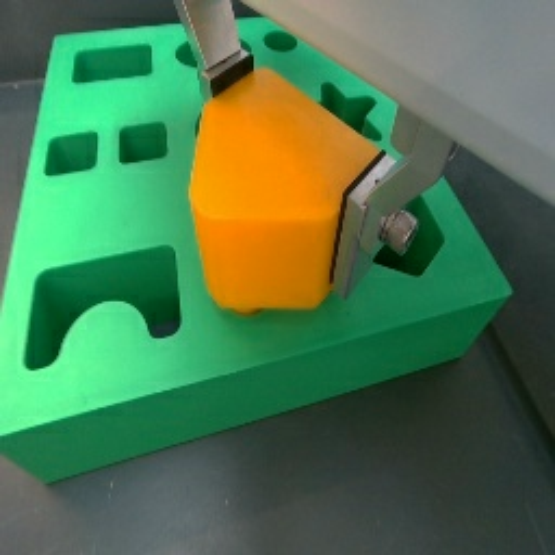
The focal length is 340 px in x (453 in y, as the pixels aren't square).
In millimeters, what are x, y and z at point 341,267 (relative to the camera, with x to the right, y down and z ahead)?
(25, -3, 123)

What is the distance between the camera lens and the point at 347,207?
0.11m

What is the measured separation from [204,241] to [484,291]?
133 mm

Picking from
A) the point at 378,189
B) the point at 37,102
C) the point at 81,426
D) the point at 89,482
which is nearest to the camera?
the point at 378,189

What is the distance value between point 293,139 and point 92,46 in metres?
0.20

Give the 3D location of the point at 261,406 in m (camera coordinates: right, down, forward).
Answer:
(-0.005, 0.047, 0.164)

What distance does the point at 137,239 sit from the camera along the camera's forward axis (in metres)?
0.16

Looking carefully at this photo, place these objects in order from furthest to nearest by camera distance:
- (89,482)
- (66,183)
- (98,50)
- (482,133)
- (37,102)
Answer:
(37,102) → (98,50) → (66,183) → (89,482) → (482,133)

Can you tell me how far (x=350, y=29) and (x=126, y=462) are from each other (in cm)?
16.6

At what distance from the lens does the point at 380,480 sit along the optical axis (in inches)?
6.53

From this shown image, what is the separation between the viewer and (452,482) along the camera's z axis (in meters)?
0.17

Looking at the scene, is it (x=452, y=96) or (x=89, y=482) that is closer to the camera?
(x=452, y=96)

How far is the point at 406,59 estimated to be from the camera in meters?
0.07

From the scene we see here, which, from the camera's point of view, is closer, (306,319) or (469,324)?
(306,319)

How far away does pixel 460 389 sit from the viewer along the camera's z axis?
19.0 cm

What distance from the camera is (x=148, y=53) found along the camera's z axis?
25.5cm

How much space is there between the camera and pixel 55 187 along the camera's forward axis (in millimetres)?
177

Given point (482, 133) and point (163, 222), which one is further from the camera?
point (163, 222)

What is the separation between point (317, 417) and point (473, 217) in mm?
145

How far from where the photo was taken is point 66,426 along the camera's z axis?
0.13 m

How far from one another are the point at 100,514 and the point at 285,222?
13.4cm

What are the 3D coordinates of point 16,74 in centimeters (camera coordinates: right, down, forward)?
(-23.3, -13.9, 30.6)

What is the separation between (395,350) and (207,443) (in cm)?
10.0
